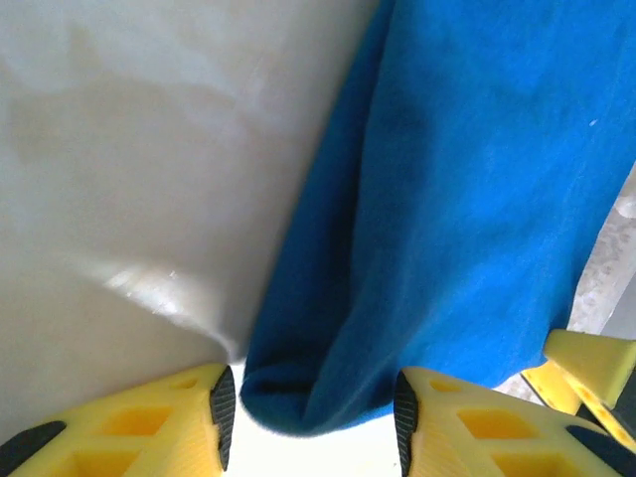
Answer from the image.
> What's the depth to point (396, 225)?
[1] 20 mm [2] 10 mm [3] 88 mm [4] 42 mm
[3]
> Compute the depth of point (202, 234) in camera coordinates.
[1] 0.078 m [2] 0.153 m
[1]
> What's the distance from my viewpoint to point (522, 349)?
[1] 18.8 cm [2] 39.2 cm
[1]
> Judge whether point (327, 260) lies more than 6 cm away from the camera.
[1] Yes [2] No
[1]
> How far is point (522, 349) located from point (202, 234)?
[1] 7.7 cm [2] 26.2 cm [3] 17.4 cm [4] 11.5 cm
[3]
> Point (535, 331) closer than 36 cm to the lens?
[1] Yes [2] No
[1]
